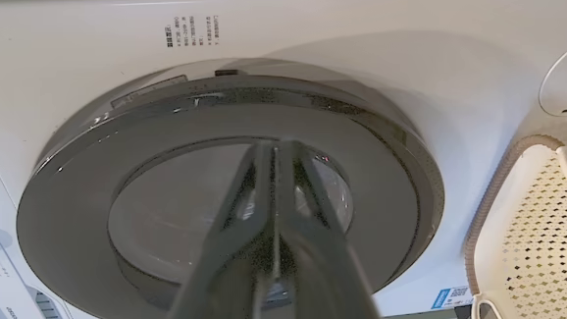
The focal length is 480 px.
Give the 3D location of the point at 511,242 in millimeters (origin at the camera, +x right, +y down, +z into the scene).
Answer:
(307, 111, 663)

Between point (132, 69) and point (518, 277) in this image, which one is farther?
point (518, 277)

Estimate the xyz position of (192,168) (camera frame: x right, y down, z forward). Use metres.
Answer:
(-0.095, 0.009, 0.504)

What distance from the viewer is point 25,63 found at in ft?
1.244

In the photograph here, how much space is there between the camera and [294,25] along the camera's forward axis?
394mm

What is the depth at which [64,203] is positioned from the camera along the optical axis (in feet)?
1.599

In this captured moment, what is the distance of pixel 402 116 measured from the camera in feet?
1.608

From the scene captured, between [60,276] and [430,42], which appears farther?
[60,276]

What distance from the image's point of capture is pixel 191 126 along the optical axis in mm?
424

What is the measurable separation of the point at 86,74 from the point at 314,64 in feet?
0.649

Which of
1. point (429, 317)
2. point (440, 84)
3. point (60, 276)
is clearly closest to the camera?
point (440, 84)

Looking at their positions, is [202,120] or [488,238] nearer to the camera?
[202,120]

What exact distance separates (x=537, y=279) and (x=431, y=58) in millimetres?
396

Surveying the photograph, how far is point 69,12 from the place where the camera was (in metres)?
0.353

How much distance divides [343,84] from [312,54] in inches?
1.90

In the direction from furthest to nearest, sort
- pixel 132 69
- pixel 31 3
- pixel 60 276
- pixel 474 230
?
pixel 474 230, pixel 60 276, pixel 132 69, pixel 31 3

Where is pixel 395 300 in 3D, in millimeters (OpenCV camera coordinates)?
(176, 220, 787)

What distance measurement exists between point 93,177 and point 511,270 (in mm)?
550

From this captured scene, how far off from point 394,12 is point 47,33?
11.27 inches

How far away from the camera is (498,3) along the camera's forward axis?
1.345ft

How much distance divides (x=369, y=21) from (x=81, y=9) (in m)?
0.235

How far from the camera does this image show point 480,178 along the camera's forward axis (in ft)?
1.945

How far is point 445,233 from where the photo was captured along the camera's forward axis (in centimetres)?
67.0
